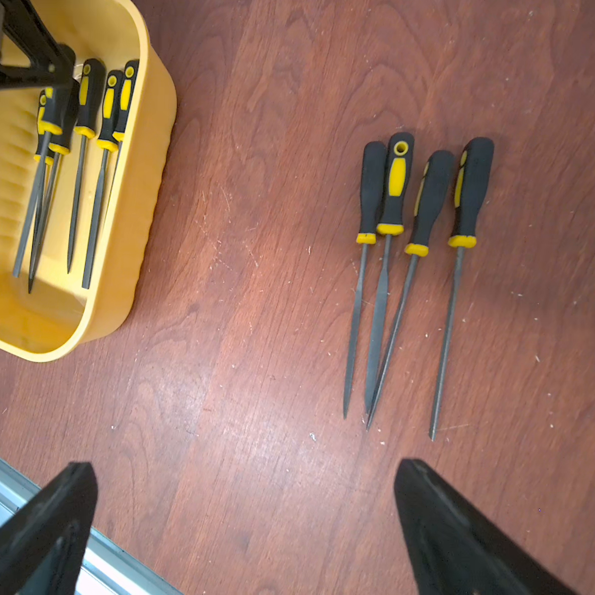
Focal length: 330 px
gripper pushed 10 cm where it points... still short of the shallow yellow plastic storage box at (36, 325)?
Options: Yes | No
Yes

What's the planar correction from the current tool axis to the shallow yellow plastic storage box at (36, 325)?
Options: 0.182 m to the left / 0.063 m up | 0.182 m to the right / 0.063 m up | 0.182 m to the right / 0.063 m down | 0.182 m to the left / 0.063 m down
0.182 m to the left / 0.063 m down

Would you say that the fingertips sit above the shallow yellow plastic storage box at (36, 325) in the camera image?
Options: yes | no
no

